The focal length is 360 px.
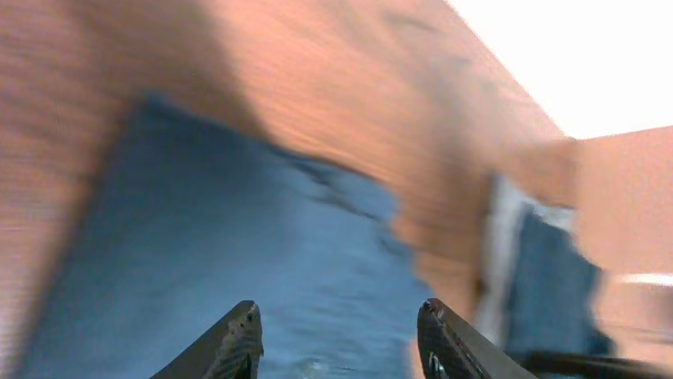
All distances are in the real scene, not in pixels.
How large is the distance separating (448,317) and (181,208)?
17.4 centimetres

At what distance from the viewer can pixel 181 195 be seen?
0.693 feet

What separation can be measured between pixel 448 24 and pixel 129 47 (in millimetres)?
379

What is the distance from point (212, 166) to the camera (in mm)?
225

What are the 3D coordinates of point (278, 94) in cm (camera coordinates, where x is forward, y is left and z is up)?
(26.4, 4.2, 6.9)

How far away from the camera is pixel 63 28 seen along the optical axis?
0.178 m

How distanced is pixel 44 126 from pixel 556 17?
21.58 inches

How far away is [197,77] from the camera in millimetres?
223

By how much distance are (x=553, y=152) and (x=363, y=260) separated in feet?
1.916

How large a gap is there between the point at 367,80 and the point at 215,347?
11.80 inches

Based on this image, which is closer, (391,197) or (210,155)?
(210,155)

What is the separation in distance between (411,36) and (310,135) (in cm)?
19.3

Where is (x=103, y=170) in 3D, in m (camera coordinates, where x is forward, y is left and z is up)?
(0.185, 0.120, 0.010)

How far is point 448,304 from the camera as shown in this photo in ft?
1.321

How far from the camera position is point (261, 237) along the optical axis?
0.246m

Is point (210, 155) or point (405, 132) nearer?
point (210, 155)

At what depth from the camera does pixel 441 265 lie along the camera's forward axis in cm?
39.7

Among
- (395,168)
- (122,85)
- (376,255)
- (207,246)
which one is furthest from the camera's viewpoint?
(395,168)

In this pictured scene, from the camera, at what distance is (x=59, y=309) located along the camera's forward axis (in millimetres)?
169

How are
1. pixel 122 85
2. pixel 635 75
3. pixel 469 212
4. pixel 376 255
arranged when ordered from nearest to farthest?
pixel 122 85 < pixel 376 255 < pixel 469 212 < pixel 635 75

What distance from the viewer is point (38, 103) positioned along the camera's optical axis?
169 mm

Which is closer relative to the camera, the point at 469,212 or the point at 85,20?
the point at 85,20

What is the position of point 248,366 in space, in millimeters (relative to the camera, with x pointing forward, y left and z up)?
(87, 21, -43)
